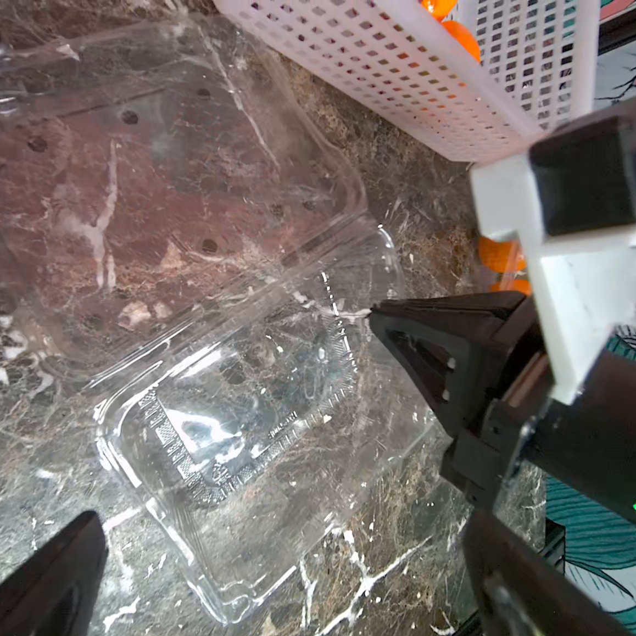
Looking at the picture, what's the actual width of the container at (160, 207)?
(a) 4.5 inches
(b) 9.6 inches
(b) 9.6 inches
Let me check the distance from the white perforated basket at (379, 49) to the container at (160, 207).
(a) 2.9 inches
(b) 4.1 inches
(c) 2.0 inches
(d) 5.9 inches
(d) 5.9 inches
